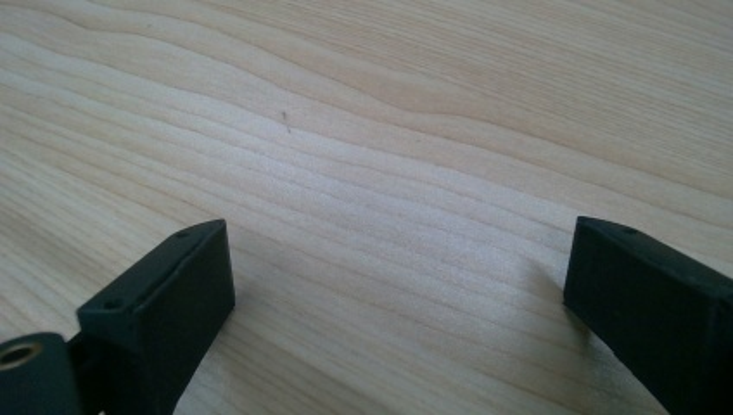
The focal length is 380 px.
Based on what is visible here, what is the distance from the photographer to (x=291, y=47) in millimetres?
149

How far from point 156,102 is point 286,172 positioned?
0.060m

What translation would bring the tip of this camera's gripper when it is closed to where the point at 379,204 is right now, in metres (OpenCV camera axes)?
(-0.004, -0.007, 0.012)

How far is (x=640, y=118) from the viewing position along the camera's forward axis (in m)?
0.132

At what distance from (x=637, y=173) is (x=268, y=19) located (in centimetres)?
15.0

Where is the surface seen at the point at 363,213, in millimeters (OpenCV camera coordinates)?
(-1, 2, 124)

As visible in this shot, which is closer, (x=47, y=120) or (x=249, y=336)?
(x=249, y=336)

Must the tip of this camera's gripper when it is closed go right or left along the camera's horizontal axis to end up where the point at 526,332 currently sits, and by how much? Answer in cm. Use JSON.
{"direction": "right", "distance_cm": 3.8}

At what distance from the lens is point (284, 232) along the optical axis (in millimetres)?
122

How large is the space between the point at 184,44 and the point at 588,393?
186 mm

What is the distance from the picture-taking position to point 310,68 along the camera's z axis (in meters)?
0.144

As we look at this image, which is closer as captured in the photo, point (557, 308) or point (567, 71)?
point (557, 308)

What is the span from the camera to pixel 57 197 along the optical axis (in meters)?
0.126

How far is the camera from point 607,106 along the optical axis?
0.135 m

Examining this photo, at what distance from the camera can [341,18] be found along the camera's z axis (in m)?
0.153

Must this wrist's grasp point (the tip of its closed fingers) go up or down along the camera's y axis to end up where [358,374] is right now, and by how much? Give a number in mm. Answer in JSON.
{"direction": "down", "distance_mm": 40}

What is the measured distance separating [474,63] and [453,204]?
0.193 ft

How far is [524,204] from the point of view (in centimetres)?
12.3

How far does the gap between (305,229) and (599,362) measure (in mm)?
95

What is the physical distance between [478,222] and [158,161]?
0.111 meters

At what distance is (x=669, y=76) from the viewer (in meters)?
0.139

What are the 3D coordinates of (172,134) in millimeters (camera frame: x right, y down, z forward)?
(-70, -27, 136)

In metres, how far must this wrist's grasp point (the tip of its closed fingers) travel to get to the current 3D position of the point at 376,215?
0.013

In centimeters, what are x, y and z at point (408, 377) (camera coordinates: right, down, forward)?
(1.2, 4.8, 10.5)
